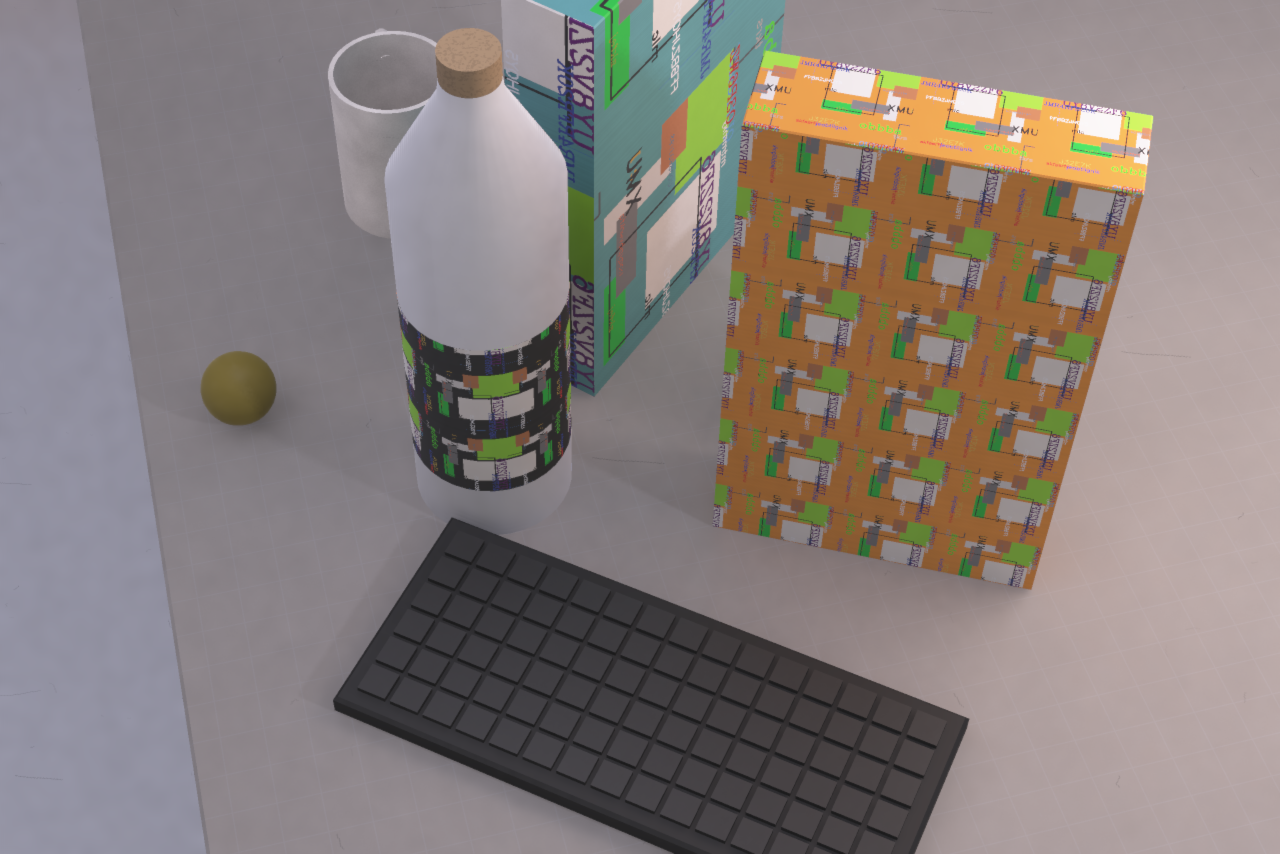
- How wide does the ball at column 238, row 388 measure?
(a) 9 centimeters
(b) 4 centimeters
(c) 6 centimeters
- b
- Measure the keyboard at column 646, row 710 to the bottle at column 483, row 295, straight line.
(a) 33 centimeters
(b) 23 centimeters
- b
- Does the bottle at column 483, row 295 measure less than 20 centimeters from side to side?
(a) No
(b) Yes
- b
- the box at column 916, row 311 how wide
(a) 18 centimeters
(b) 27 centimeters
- a
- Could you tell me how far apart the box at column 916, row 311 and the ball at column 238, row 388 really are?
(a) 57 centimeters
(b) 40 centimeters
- b
